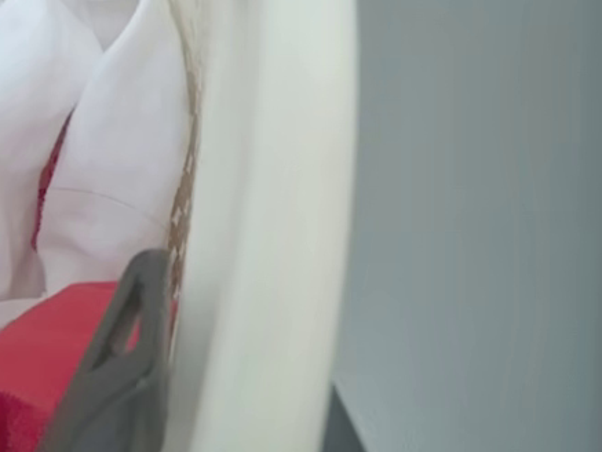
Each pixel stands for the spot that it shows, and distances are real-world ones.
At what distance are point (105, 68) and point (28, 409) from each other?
84mm

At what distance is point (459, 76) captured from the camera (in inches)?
8.62

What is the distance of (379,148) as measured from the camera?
21.7cm

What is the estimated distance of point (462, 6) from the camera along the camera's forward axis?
0.223m

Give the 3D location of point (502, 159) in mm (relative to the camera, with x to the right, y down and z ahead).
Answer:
(61, -20, 214)

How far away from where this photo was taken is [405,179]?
0.214m

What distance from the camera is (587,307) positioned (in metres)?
0.206

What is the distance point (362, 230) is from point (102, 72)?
0.312 ft

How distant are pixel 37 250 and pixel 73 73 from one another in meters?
0.043

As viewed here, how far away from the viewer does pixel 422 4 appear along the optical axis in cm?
22.3

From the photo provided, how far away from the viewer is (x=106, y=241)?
0.154 meters

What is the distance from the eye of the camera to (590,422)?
0.656 feet

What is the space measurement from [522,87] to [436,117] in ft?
0.092

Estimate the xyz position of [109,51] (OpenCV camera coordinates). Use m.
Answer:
(-0.044, -0.040, 0.154)

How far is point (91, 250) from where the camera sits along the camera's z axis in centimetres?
15.3

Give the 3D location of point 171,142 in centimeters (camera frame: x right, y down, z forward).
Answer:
(-3.0, -2.0, 15.8)
